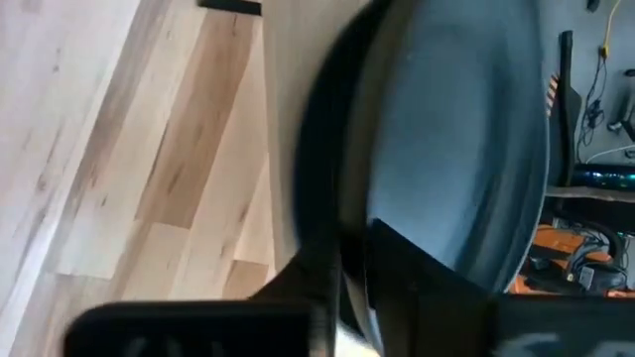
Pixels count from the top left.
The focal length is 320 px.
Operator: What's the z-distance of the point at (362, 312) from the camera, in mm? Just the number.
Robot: 96
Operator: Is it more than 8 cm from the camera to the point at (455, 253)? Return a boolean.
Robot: True
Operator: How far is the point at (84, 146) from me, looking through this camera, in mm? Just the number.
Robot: 227
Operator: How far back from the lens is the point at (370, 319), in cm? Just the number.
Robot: 9.5
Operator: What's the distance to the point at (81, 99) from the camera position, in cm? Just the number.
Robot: 22.4
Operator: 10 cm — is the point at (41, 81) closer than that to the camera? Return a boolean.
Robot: False
